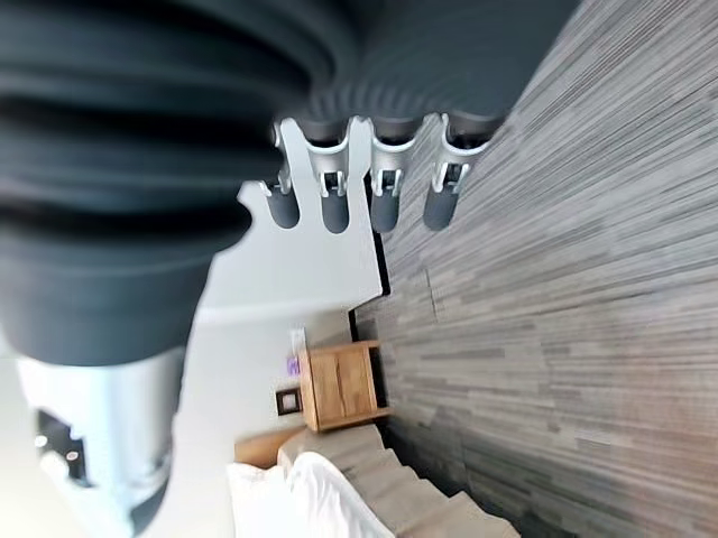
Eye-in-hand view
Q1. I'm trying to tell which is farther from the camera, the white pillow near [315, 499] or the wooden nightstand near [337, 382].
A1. The wooden nightstand.

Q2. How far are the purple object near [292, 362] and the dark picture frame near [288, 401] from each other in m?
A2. 0.208 meters.

